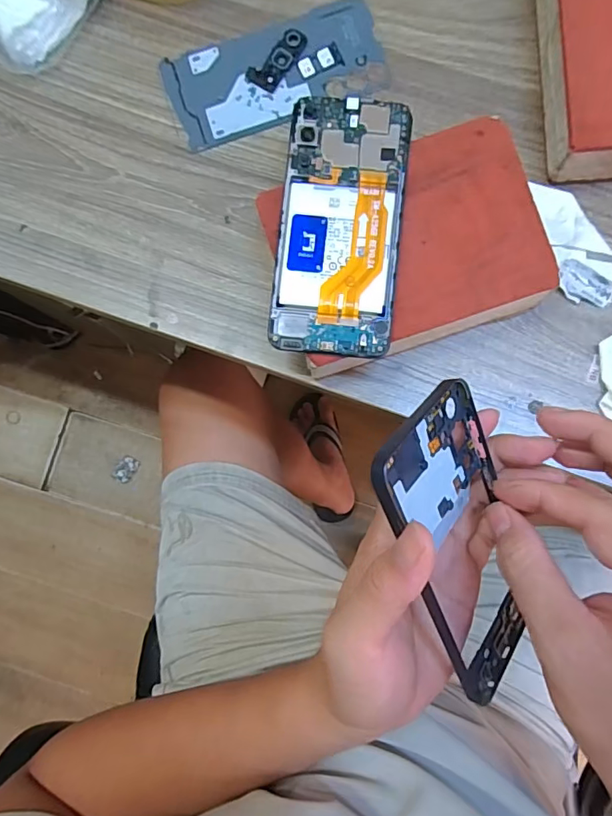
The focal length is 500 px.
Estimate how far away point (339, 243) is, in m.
0.297
